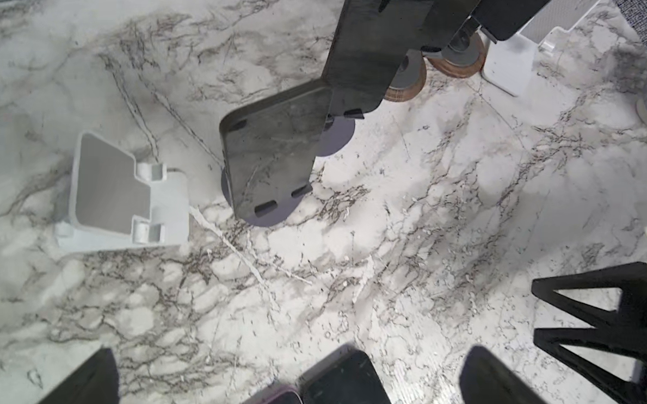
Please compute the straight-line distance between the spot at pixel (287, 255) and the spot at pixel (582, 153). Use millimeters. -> 421
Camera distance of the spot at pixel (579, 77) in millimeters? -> 555
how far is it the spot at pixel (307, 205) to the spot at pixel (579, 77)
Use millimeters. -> 457
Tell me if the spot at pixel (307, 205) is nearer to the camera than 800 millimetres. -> yes
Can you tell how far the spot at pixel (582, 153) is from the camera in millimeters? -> 518
